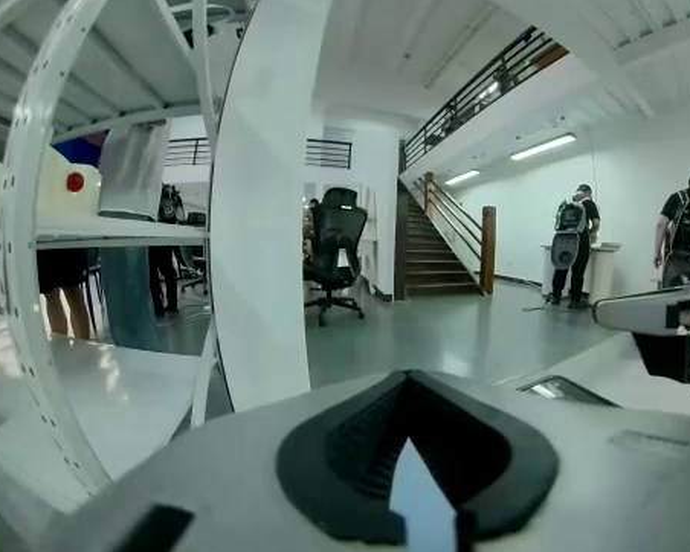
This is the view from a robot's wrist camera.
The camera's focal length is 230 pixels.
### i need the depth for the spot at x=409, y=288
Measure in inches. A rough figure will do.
Approx. 105 inches

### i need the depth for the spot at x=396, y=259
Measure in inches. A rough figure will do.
Approx. 101 inches

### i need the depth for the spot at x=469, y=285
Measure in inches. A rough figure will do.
Approx. 107 inches

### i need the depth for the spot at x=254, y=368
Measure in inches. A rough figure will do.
Approx. 26 inches

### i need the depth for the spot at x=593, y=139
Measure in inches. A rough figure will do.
Approx. 62 inches

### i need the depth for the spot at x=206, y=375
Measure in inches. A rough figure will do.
Approx. 24 inches

